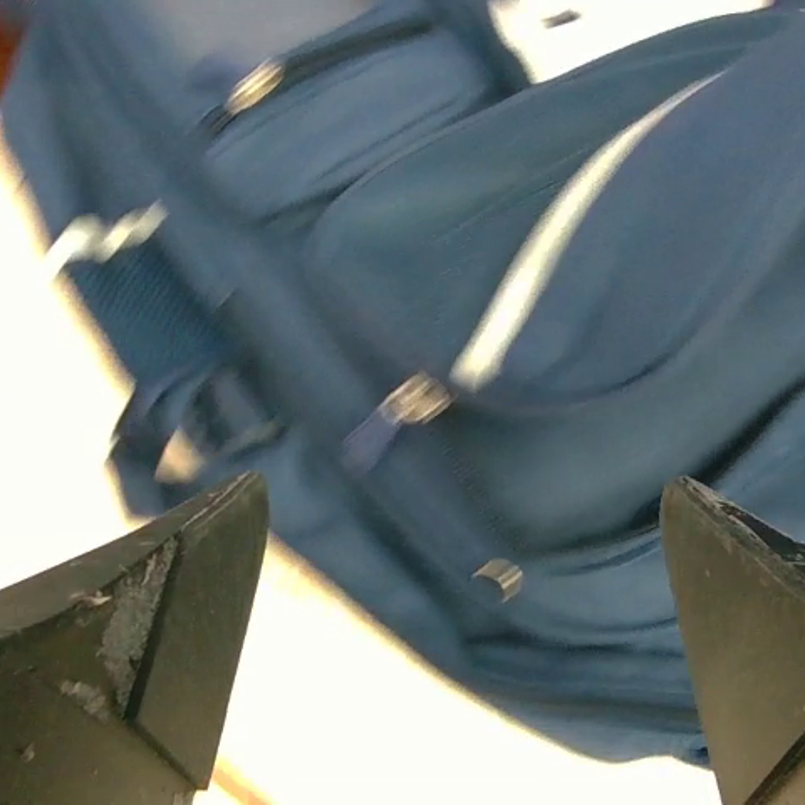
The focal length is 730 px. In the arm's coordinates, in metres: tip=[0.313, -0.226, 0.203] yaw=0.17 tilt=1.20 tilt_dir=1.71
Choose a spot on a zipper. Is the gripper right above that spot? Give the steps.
Zipper: at (285, 71)
Where the gripper would land: (428, 564)
Error right in the picture ≈ -0.059 m
Error up in the picture ≈ 0.177 m
Picture right, in the arm's axes = (cos(yaw), sin(yaw)) = (cos(0.17), sin(0.17)) = (0.986, 0.169)
Picture up, in the arm's axes = (-sin(yaw), cos(yaw)) = (-0.169, 0.986)
Move = error right × picture right + error up × picture up = -0.059 × (0.986, 0.169) + 0.177 × (-0.169, 0.986) = (-0.088, 0.165) m
New position = tip + move = (0.313, -0.226) + (-0.088, 0.165) = (0.225, -0.061) m
Length of the move = √((-0.088)² + 0.165²) = 0.187 m
Lined up (within 0.02 m)? 0.187 ≥ 0.02, so no
